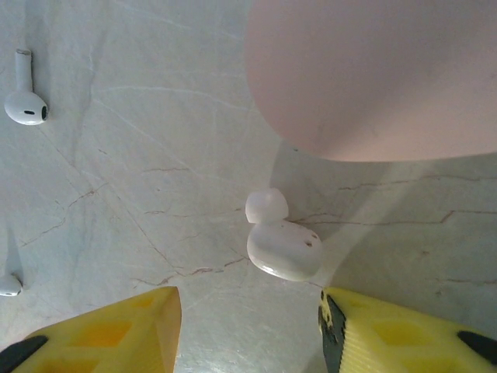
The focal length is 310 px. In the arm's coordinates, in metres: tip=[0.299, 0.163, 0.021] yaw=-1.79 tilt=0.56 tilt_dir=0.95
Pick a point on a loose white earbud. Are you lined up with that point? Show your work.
Loose white earbud: pixel (283, 247)
Going straight down, the gripper lands at: (266, 284)
Error right in the picture ~ 0.011 m
Error up in the picture ~ 0.022 m
Picture right, in the arm's axes = (cos(yaw), sin(yaw)) = (cos(-1.79), sin(-1.79)) = (-0.217, -0.976)
Picture up, in the arm's axes = (-sin(yaw), cos(yaw)) = (0.976, -0.217)
Move = error right * picture right + error up * picture up = 0.011 * (-0.217, -0.976) + 0.022 * (0.976, -0.217) = (0.019, -0.016) m
Target = tip + move = (0.299, 0.163) + (0.019, -0.016) = (0.318, 0.147) m
Length of the move = sqrt(0.019**2 + (-0.016)**2) = 0.025 m
Lined up (within 0.02 m)? 0.025 >= 0.02, so no
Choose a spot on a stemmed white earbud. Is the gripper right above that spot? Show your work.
Stemmed white earbud: pixel (23, 102)
Going straight down, the gripper lands at: (266, 284)
Error right in the picture ~ -0.115 m
Error up in the picture ~ 0.061 m
Picture right, in the arm's axes = (cos(yaw), sin(yaw)) = (cos(-1.79), sin(-1.79)) = (-0.217, -0.976)
Picture up, in the arm's axes = (-sin(yaw), cos(yaw)) = (0.976, -0.217)
Move = error right * picture right + error up * picture up = -0.115 * (-0.217, -0.976) + 0.061 * (0.976, -0.217) = (0.084, 0.099) m
Target = tip + move = (0.299, 0.163) + (0.084, 0.099) = (0.383, 0.262) m
Length of the move = sqrt(0.084**2 + 0.099**2) = 0.130 m
Lined up (within 0.02 m)? 0.130 >= 0.02, so no
